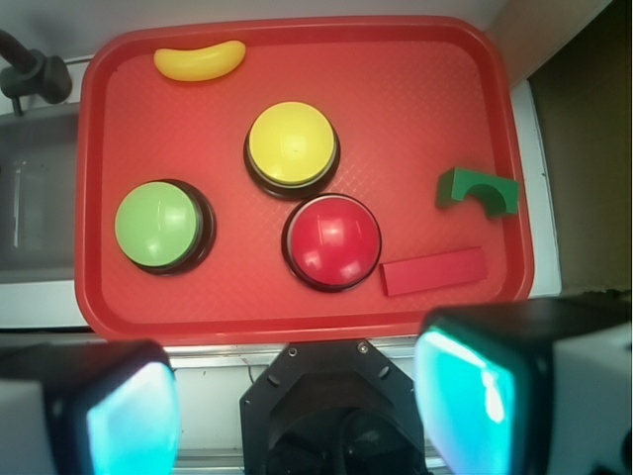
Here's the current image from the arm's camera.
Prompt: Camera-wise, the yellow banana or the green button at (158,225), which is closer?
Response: the green button

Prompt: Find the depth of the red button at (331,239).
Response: roughly 26.7cm

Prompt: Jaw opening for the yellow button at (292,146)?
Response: roughly 7.1cm

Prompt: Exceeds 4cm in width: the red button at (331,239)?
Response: yep

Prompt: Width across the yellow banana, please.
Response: roughly 2.8cm

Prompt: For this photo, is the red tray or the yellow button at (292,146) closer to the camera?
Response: the yellow button

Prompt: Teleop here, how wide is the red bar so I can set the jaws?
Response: roughly 3.0cm

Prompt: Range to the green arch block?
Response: roughly 29.0cm

